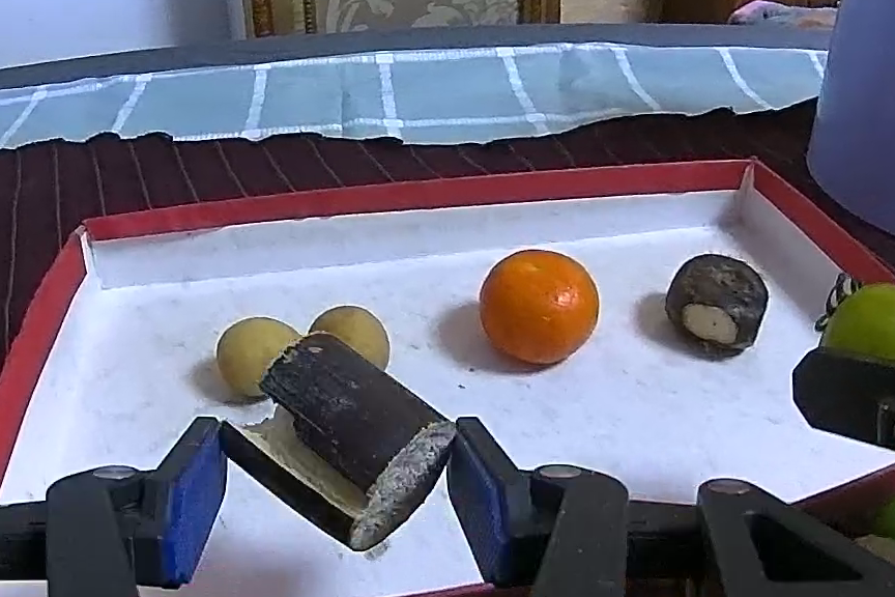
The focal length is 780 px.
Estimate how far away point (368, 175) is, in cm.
41.0
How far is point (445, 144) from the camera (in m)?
0.432
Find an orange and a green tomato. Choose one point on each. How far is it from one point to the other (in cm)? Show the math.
Orange: pixel (537, 301), depth ≈ 26.0 cm
Green tomato: pixel (882, 319), depth ≈ 14.2 cm
Difference in the image plane ≈ 5.3 cm
Depth difference = 26.0 - 14.2 = 11.8 cm
Distance = sqrt(difference in the image plane^2 + depth difference^2) = sqrt(5.3^2 + 11.8^2) = 12.9 cm
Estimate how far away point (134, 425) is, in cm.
25.8
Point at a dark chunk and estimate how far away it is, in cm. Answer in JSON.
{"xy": [715, 295], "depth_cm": 26.0}
